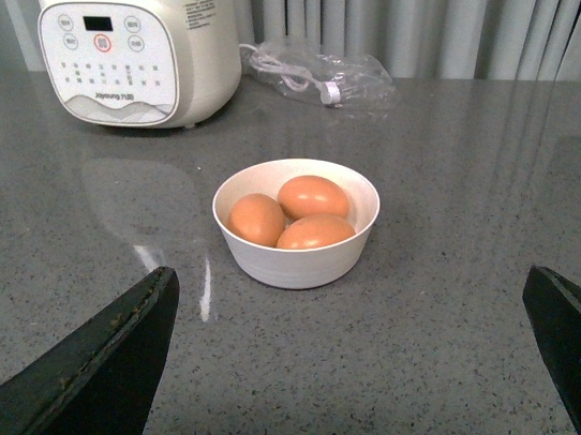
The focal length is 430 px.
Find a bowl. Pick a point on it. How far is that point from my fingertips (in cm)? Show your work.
Where the fingertips would meet: pixel (342, 278), depth ≈ 10.0 cm
Bowl: pixel (294, 269), depth ≈ 27.5 cm
Ahead = object depth - fingertip depth = 27.5 - 10.0 = 17.5 cm
Right of the fingertips ≈ -1.7 cm
Down from the fingertips ≈ 3.3 cm
Straight-line distance = √(ahead² + right² + down²) = √(17.5² + (-1.7)² + 3.3²) = 17.9 cm
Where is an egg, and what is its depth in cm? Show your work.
Pixel: (318, 230)
Edge pixels: (281, 234), (351, 227)
Apparent size = √((351 - 281)² + (234 - 227)²) = 70 px
Physical size ≈ 4.9 cm
Depth = focal length · physical size / apparent size = 430 · 4.9 / 70 = 30.1 cm
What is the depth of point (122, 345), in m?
0.076
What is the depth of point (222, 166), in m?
0.453
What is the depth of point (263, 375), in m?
0.239
